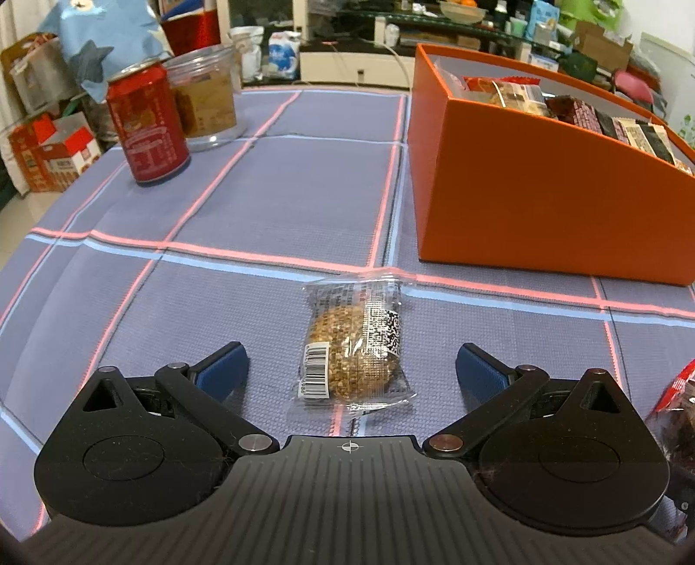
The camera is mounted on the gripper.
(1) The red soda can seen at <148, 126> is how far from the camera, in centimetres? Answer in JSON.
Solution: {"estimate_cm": 22.2}
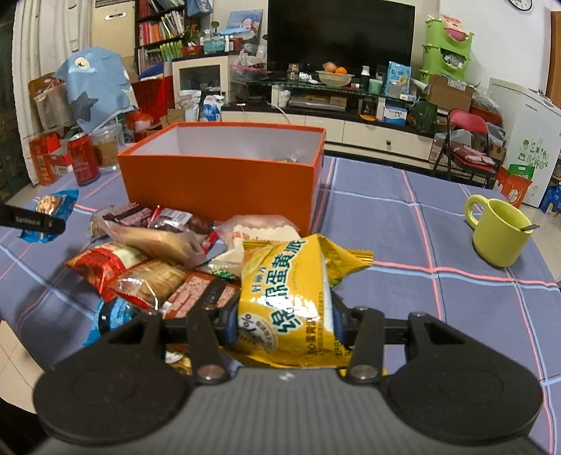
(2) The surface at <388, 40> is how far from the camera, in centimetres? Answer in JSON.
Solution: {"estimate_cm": 131.1}
